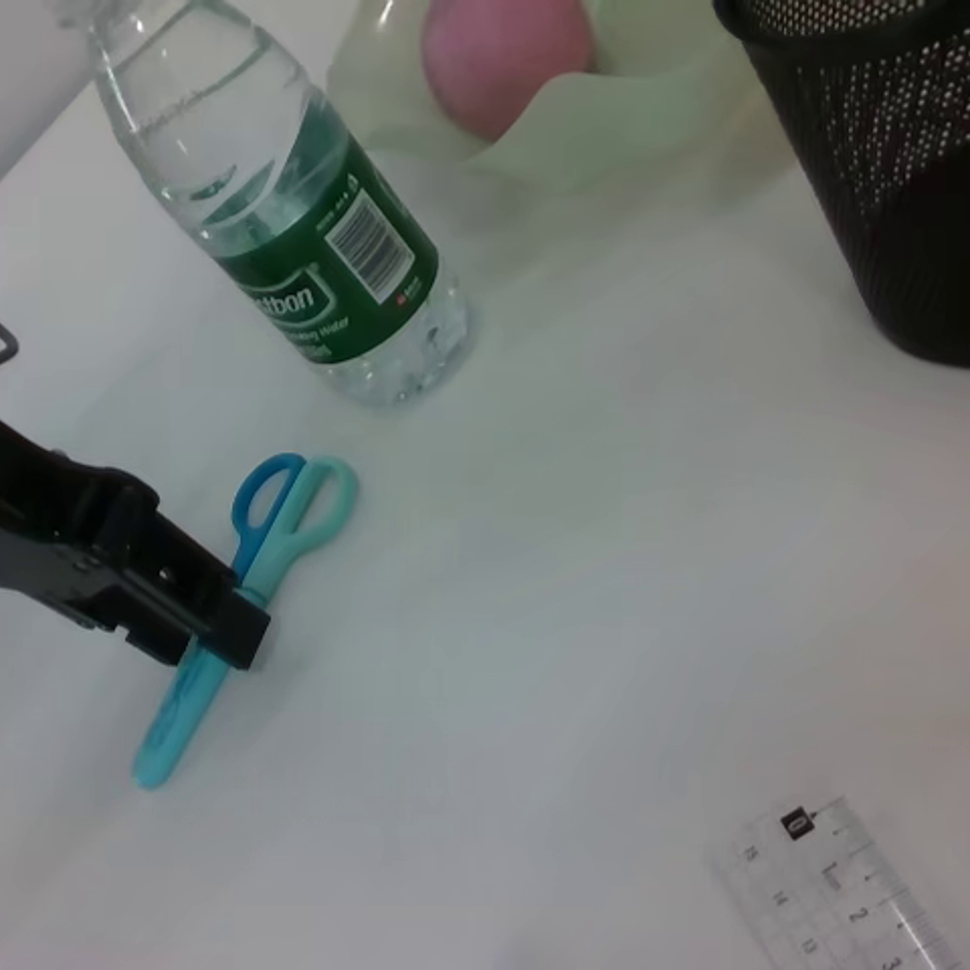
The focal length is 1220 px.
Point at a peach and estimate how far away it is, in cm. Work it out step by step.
Pixel: (508, 55)
Edges: (423, 71), (587, 71)
Apparent span = 587 − 423 = 164 px
True span ≈ 6.0 cm
Distance = focal length × true span / apparent span = 1220 × 6.0 / 164 = 44.6 cm
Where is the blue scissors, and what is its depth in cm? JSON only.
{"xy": [259, 550], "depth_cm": 40.8}
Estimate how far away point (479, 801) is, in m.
0.309
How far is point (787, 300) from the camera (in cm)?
35.1
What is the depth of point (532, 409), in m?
0.384
